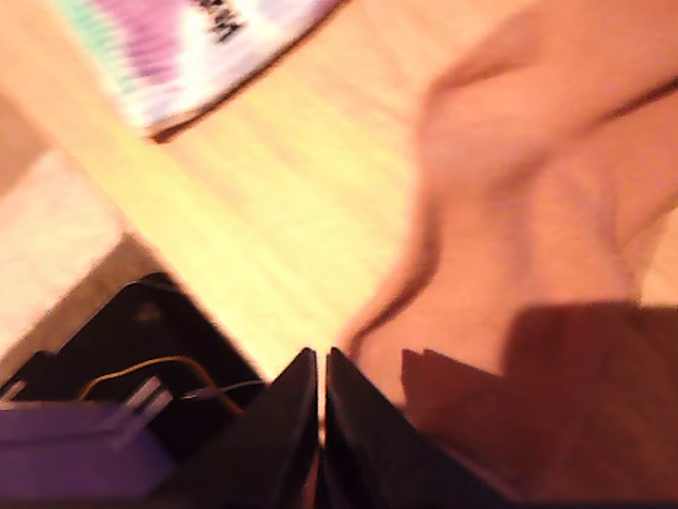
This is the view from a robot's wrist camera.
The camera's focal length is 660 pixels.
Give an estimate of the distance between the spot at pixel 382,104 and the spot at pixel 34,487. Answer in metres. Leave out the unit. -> 0.484
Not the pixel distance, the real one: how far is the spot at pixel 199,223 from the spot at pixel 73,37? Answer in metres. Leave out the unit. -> 0.082
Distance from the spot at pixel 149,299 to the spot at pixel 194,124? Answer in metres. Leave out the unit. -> 0.628
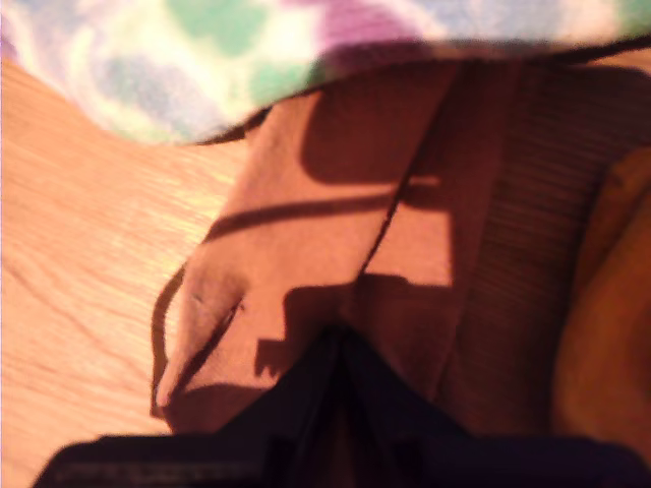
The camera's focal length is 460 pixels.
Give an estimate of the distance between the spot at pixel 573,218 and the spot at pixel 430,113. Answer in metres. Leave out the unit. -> 0.050
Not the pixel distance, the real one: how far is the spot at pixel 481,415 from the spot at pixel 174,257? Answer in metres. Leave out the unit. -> 0.100
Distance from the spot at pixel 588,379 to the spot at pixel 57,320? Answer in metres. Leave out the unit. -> 0.145
